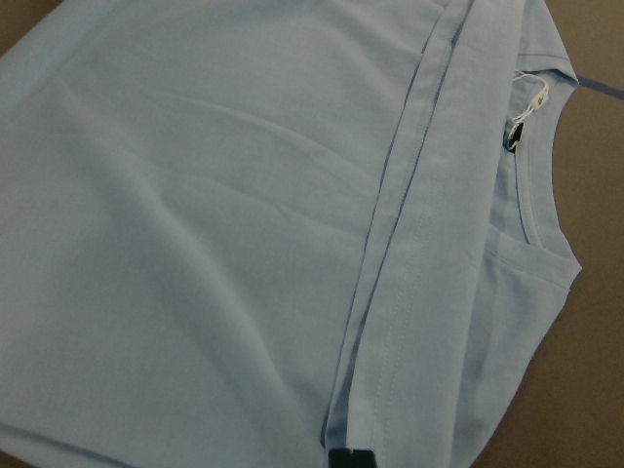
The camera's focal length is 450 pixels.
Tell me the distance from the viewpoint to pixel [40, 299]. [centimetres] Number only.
21.2
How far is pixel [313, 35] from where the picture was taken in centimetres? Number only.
32.8
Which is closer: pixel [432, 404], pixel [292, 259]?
pixel [432, 404]
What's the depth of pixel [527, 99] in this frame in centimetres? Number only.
32.1
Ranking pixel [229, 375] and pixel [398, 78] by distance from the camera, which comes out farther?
pixel [398, 78]
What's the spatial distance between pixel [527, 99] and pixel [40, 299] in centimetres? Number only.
32.8
